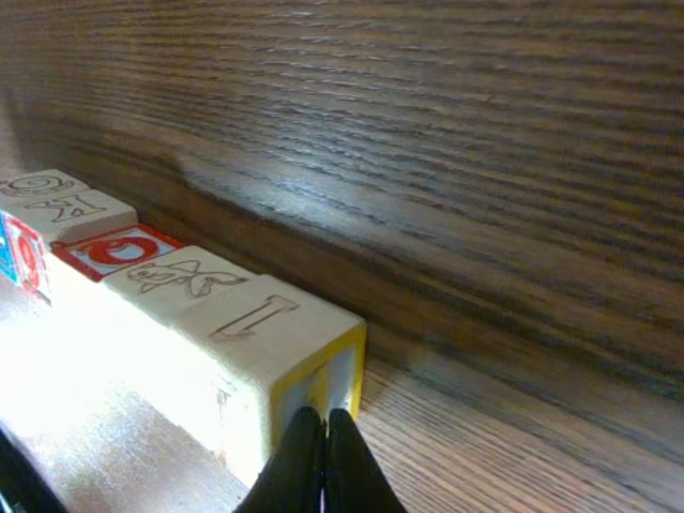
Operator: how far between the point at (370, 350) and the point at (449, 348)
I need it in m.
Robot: 0.020 metres
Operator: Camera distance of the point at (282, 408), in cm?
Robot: 8.6 centimetres
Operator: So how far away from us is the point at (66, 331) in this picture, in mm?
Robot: 234 millimetres
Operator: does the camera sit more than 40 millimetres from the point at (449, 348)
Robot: Yes
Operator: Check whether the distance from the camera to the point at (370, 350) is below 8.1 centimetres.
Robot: No
